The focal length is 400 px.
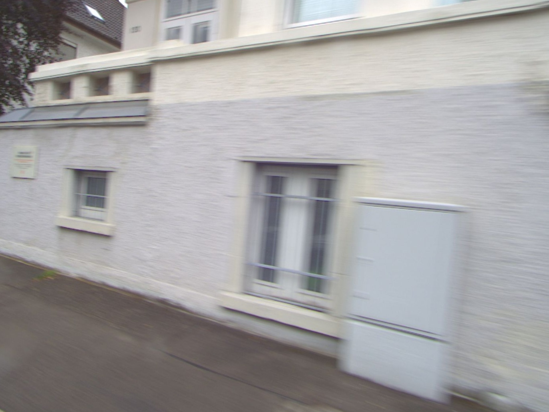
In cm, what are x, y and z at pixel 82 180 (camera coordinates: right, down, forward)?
(-286, -37, 566)

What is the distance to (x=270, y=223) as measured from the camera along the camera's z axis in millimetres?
4454

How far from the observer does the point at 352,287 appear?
3.38m

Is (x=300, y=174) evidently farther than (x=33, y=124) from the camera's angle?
No

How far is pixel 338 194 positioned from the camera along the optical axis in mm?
3979

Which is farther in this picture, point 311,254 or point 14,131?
point 14,131

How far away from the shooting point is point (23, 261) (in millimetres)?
5906

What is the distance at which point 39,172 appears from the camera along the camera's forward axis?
586cm

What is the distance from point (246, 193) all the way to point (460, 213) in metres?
2.05

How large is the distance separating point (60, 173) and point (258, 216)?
3.31 metres

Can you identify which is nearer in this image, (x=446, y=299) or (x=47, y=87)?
(x=446, y=299)

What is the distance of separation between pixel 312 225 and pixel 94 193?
10.6ft

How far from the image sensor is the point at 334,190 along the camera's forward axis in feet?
12.9

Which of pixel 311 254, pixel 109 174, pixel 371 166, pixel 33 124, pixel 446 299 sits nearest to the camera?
pixel 446 299

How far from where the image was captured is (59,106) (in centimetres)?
583

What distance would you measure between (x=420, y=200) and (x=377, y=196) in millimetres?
344

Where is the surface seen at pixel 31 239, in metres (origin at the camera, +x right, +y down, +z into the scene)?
(-3.83, 0.50, 5.90)

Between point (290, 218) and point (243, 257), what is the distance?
0.65 meters

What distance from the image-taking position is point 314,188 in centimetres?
410

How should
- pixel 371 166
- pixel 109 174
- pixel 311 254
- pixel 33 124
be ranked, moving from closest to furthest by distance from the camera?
1. pixel 371 166
2. pixel 311 254
3. pixel 109 174
4. pixel 33 124

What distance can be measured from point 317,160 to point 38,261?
465 centimetres

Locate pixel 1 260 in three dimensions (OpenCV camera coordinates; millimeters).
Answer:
(-4323, 829, 5857)

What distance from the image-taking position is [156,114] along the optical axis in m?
4.78
